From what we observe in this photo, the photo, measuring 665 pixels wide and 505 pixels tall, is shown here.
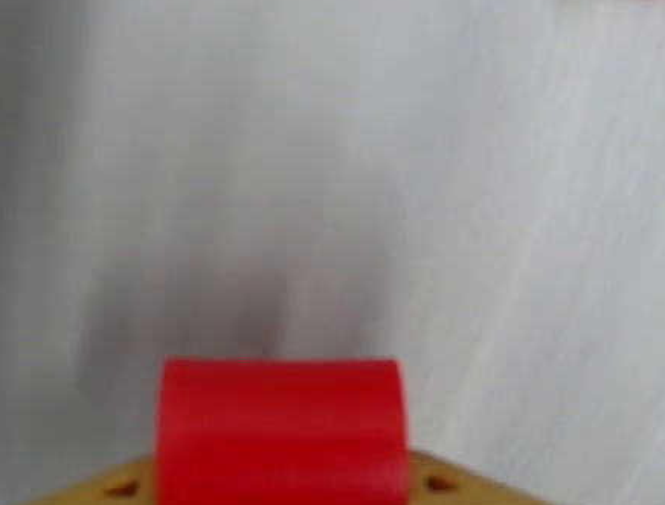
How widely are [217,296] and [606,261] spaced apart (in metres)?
0.075

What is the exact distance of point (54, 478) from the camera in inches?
5.46

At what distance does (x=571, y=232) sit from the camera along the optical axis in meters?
0.113

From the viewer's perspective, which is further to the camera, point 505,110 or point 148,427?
point 148,427

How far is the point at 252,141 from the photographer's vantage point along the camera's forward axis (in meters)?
0.107

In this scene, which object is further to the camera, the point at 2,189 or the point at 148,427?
the point at 148,427

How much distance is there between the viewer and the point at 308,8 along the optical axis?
98mm

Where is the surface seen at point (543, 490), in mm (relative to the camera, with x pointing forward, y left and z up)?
(139, -52, -58)

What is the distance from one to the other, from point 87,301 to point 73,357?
0.59 inches

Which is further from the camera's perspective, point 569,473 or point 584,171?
point 569,473

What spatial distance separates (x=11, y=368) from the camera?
0.126 meters

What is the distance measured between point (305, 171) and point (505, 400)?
0.210 feet

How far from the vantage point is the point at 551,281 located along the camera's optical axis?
0.117 meters

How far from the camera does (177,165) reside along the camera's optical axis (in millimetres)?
108

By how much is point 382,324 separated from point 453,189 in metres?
0.029

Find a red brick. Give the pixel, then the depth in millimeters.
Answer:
(279, 417), 74 millimeters

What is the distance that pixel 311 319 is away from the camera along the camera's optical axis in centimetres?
12.0

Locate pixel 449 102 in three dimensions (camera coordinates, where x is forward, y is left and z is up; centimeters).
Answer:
(10.4, -2.0, 2.5)
